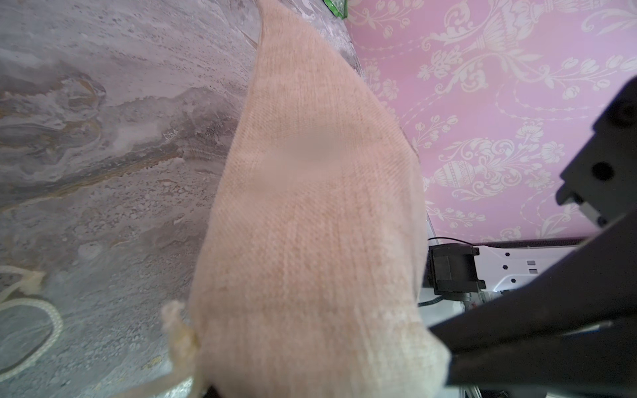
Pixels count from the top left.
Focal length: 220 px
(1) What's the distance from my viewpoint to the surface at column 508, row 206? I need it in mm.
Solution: 613 millimetres
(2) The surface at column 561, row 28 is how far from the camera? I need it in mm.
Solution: 416 millimetres
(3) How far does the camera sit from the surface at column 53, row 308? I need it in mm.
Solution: 125 millimetres
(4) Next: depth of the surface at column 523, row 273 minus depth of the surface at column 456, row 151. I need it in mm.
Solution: -289 millimetres
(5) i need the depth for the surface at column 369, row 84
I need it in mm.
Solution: 614 millimetres
